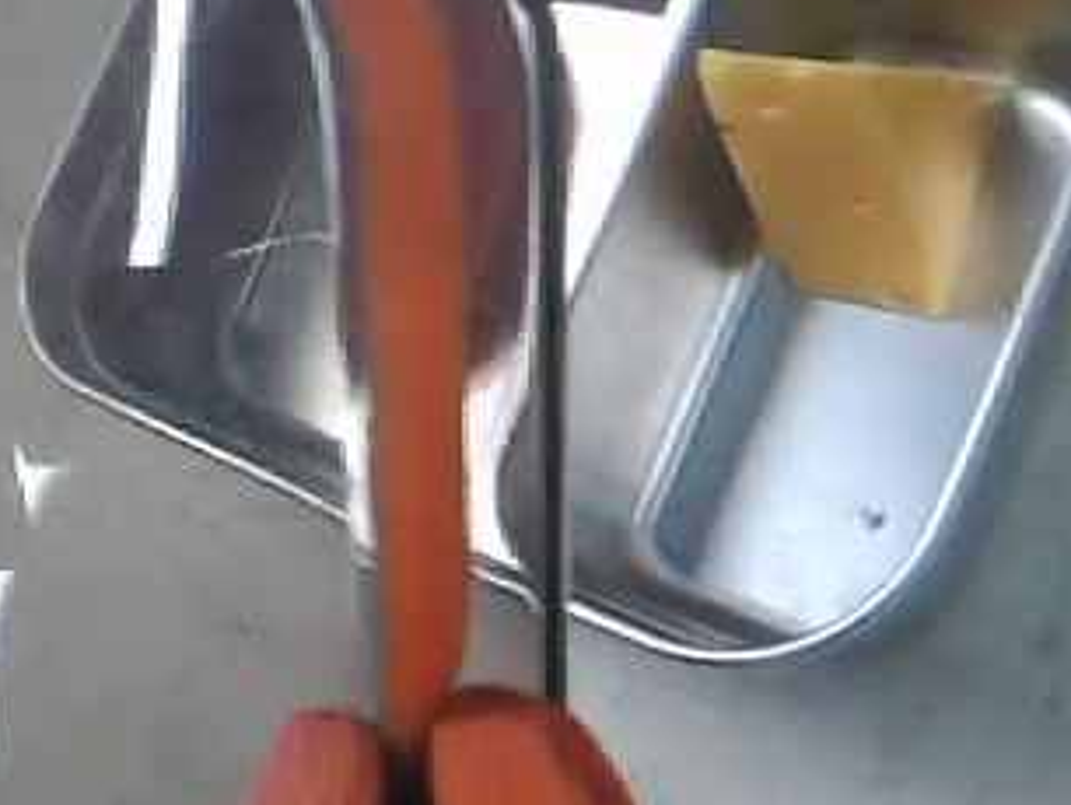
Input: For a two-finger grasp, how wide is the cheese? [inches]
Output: 1.9 inches.
